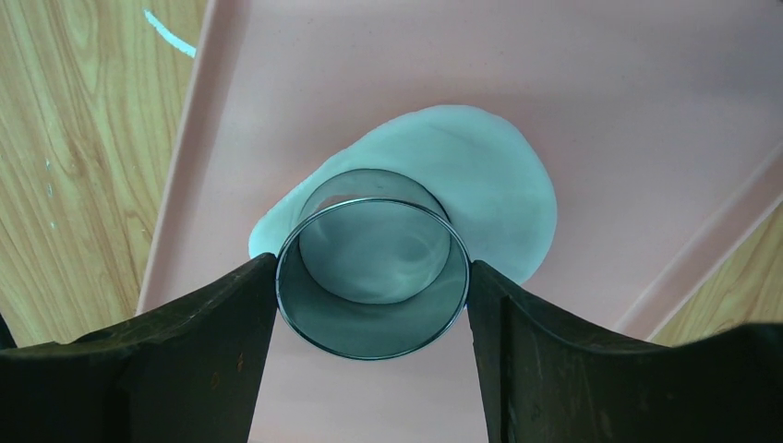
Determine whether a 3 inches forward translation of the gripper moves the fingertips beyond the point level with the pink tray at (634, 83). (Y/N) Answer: Y
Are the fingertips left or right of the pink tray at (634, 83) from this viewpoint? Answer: left
